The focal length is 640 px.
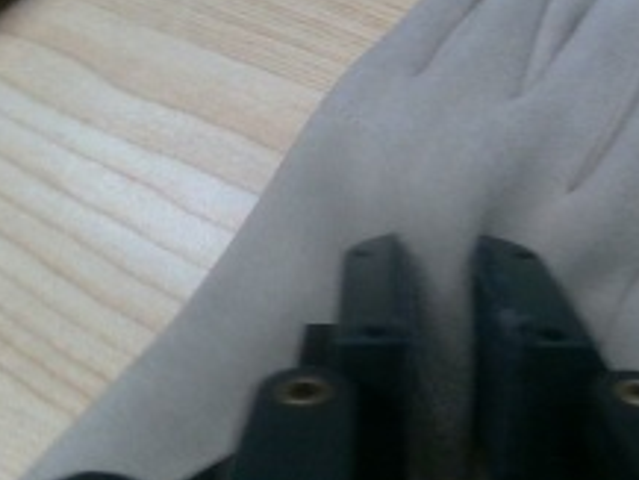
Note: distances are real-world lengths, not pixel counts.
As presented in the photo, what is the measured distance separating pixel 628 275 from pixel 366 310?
0.044 metres

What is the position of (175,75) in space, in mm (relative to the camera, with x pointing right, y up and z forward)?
(-33, 38, 154)

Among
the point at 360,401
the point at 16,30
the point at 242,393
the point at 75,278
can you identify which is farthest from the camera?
the point at 16,30

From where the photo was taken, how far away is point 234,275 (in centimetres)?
10.2

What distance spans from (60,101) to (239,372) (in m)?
0.090

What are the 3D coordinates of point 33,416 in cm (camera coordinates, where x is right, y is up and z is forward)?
(-4.9, -3.1, 11.3)

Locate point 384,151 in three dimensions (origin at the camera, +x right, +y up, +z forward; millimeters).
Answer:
(11, 15, 109)

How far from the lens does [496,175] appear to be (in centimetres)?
10.0

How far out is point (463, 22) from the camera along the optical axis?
0.137 meters

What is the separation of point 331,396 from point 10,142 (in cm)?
11.1

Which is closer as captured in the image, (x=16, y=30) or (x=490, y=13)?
(x=490, y=13)

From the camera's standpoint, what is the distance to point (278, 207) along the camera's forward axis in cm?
10.8

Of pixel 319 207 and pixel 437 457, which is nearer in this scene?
pixel 437 457

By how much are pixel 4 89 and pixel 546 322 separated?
0.445 ft

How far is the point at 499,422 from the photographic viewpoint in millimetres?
73

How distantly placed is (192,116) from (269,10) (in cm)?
3.7

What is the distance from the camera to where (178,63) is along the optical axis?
0.510ft

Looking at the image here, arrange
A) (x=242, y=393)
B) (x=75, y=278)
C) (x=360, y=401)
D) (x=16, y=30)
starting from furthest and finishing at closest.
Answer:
(x=16, y=30)
(x=75, y=278)
(x=242, y=393)
(x=360, y=401)

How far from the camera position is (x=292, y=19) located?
0.161 m

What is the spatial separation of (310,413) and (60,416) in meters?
0.065

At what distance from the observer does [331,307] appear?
98 millimetres

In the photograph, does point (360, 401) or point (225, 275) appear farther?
point (225, 275)

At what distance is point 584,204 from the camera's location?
9.8cm
